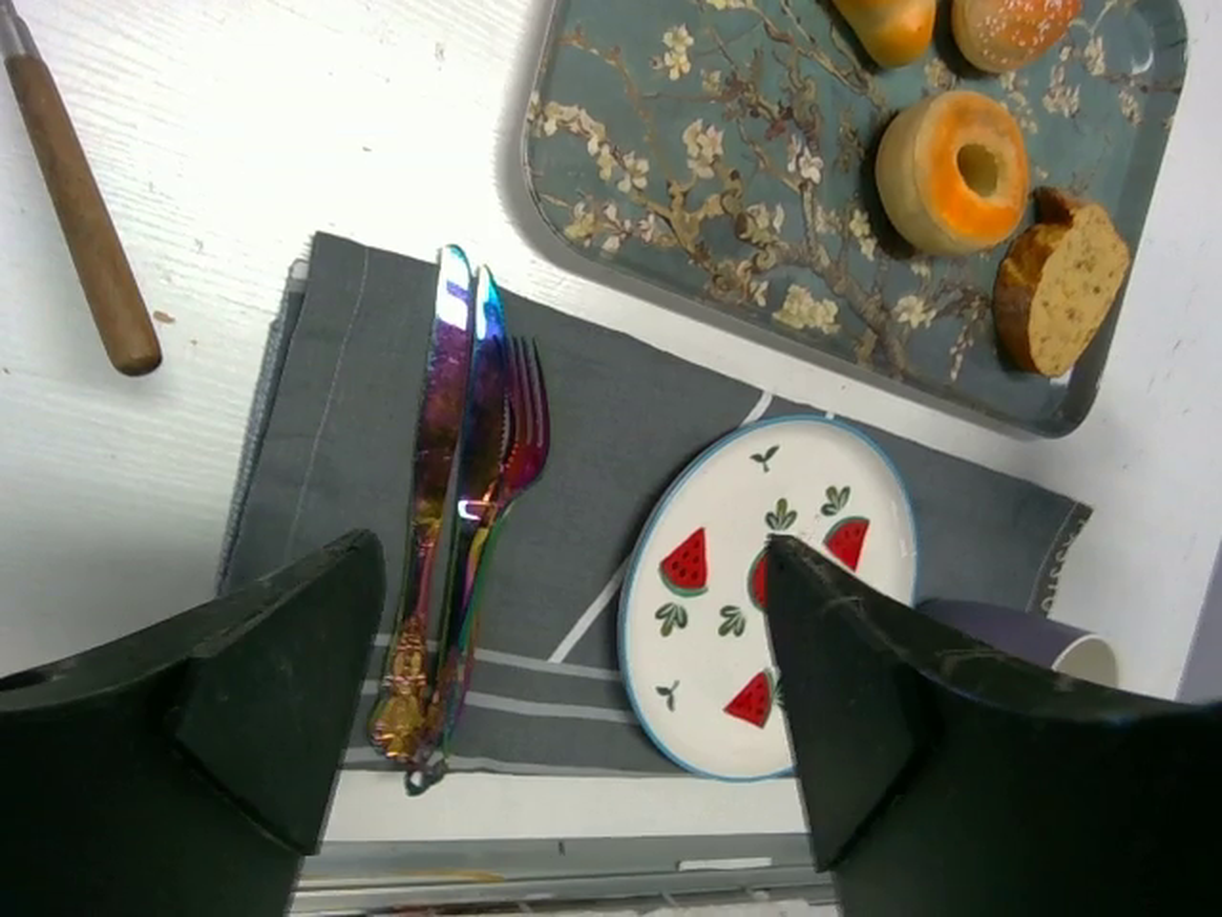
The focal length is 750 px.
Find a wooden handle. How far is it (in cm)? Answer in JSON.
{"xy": [77, 211], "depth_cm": 21.9}
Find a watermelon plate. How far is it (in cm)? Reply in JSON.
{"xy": [736, 574], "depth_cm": 40.6}
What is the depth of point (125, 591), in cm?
28.1
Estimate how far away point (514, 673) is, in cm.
35.8
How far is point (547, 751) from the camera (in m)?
0.37
